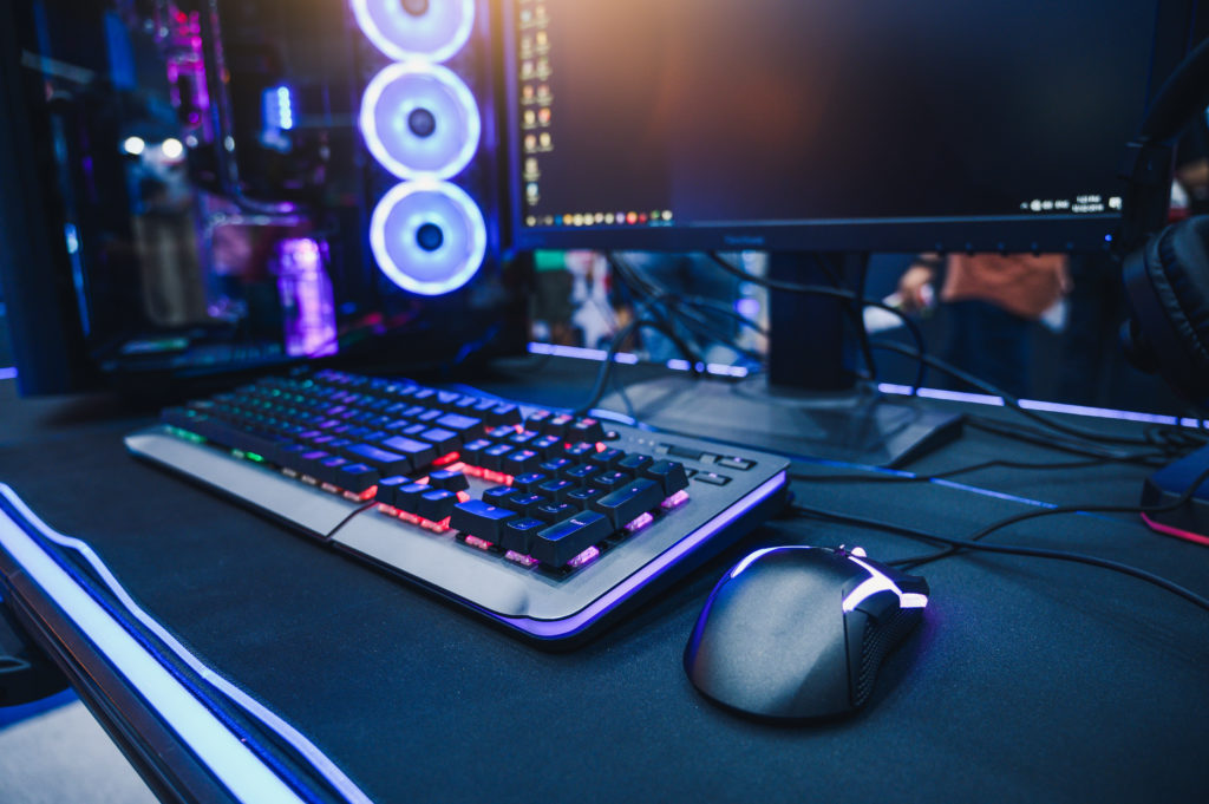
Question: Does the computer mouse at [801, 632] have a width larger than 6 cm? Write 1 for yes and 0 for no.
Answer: 1

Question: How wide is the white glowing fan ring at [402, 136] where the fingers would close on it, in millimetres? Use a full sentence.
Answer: To grasp the white glowing fan ring at [402, 136], the gripper must open about 118 mm.

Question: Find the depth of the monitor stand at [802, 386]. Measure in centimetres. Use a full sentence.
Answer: The monitor stand at [802, 386] appears at a camera distance of 78.5 cm.

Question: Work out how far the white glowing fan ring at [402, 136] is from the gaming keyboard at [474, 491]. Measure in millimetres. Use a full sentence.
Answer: The vector from the white glowing fan ring at [402, 136] to the gaming keyboard at [474, 491] has a length of 488 mm.

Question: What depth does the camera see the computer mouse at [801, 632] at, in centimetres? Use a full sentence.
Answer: Relative to the camera, the computer mouse at [801, 632] sits at a depth of 39.1 cm.

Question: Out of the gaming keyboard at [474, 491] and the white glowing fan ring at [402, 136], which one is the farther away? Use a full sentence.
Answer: Comparing the gaming keyboard at [474, 491] with the white glowing fan ring at [402, 136], the object at greater depth is the white glowing fan ring.

